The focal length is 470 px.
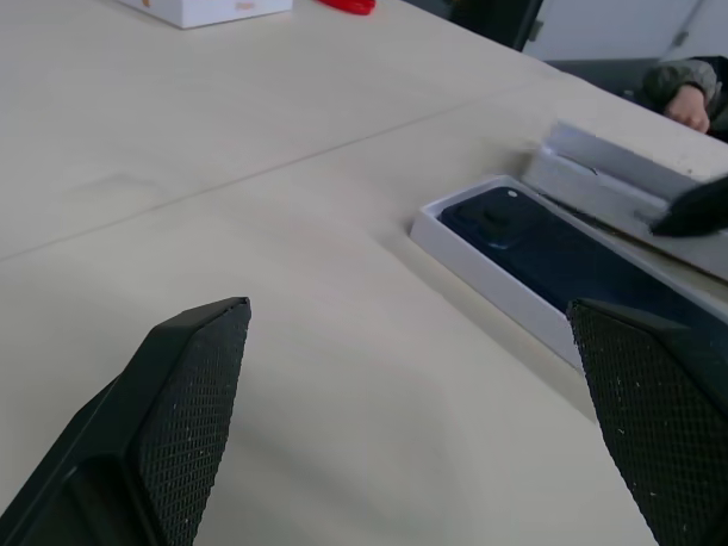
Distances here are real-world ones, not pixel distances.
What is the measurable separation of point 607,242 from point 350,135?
0.636 ft

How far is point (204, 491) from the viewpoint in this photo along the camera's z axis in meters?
0.07

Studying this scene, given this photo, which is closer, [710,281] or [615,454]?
[615,454]

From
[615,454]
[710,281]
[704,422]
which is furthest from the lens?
[710,281]

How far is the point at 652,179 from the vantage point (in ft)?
1.11

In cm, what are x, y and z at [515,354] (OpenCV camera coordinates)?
(7.1, 3.8, 21.9)

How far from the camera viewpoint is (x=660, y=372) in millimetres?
70

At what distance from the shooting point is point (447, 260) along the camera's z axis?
258 mm

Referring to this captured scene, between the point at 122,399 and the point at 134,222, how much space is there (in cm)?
20.0

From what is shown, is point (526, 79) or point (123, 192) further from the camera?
point (526, 79)

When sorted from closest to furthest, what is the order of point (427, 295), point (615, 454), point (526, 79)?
point (615, 454)
point (427, 295)
point (526, 79)

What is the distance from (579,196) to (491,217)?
0.10 metres

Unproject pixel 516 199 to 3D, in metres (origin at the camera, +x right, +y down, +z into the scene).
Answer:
(0.095, -0.046, 0.291)

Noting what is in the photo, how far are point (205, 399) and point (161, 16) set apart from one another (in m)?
0.49

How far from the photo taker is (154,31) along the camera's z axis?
17.28 inches

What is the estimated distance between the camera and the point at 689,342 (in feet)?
0.23

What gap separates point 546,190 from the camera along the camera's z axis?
33.4cm

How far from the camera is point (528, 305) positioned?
22.9cm

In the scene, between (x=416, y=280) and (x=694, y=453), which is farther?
(x=416, y=280)

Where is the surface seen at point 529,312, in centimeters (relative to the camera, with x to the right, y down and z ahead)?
(8.2, 2.0, 22.9)

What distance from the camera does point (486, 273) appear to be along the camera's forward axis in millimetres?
242

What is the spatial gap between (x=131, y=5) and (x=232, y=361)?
1.682 feet

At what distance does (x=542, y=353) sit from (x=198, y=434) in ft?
0.62
